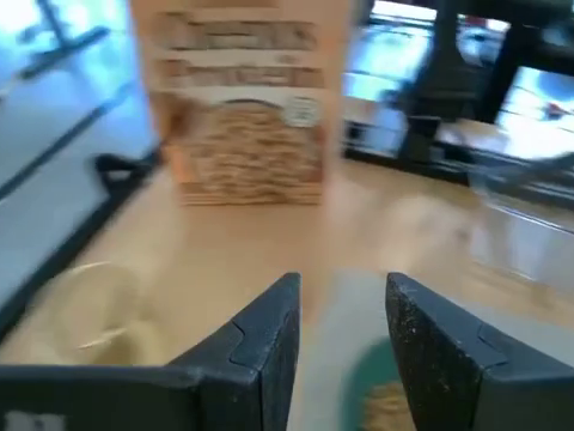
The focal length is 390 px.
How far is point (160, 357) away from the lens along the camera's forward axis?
1.292ft

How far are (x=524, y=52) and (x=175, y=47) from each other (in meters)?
0.709

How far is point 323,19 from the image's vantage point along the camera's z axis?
36.1cm

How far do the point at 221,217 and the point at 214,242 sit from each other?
0.139 ft

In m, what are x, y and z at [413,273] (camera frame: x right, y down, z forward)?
(0.151, 0.070, 0.456)

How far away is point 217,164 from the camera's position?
0.493 metres

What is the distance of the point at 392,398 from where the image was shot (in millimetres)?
335

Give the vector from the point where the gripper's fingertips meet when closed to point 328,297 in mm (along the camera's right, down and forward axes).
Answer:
(31, 72, 326)

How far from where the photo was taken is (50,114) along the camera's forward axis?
7.299 feet

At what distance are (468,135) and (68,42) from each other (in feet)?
9.853

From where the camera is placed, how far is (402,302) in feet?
0.289

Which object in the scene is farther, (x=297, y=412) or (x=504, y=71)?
(x=504, y=71)

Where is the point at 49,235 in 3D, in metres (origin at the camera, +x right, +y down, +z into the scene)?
(-0.972, 0.082, 1.625)

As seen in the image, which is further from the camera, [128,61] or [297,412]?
[128,61]

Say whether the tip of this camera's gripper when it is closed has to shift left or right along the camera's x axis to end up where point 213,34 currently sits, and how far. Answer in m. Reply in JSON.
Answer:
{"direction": "left", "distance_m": 0.085}

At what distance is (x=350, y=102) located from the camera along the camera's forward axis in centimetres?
68.1

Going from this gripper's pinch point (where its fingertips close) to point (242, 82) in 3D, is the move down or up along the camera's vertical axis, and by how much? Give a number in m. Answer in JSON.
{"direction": "up", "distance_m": 0.162}

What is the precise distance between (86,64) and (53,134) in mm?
782

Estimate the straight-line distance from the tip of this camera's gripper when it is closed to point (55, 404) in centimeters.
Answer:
8.1

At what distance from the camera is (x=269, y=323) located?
73 mm

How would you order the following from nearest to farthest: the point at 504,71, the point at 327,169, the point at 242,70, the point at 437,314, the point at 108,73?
the point at 437,314, the point at 242,70, the point at 327,169, the point at 504,71, the point at 108,73

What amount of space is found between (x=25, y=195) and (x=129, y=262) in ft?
5.402

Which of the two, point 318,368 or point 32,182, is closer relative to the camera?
point 318,368

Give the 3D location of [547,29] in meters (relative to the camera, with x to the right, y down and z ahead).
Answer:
(0.502, -0.359, 0.718)

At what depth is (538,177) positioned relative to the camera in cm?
51.7

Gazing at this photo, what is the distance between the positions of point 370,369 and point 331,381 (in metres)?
0.050

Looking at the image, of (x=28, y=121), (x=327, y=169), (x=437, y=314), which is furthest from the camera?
(x=28, y=121)
